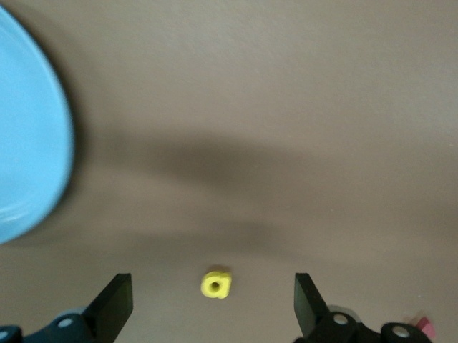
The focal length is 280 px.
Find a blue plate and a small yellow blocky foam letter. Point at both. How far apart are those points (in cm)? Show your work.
Blue plate: at (36, 121), depth ≈ 20.8 cm
Small yellow blocky foam letter: at (215, 286), depth ≈ 26.7 cm
Gap across the image ≈ 20.0 cm
Depth gap = 26.7 − 20.8 = 5.9 cm
Total distance = √(gap across the image² + depth gap²) = √(20.0² + 5.9²) = 20.9 cm
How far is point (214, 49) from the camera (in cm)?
20.7
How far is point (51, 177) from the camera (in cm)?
21.3
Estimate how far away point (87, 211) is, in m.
0.24
